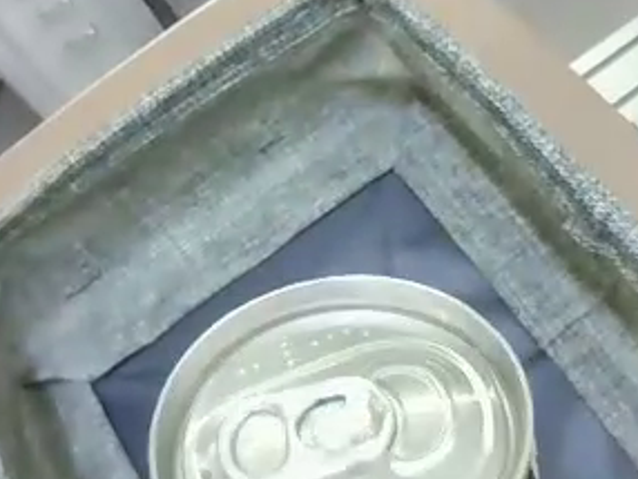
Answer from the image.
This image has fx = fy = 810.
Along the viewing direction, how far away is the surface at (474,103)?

11.0 inches

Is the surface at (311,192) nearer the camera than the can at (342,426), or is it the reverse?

the can at (342,426)

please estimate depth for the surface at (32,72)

58.2 inches

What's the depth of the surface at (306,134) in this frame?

13.5 inches

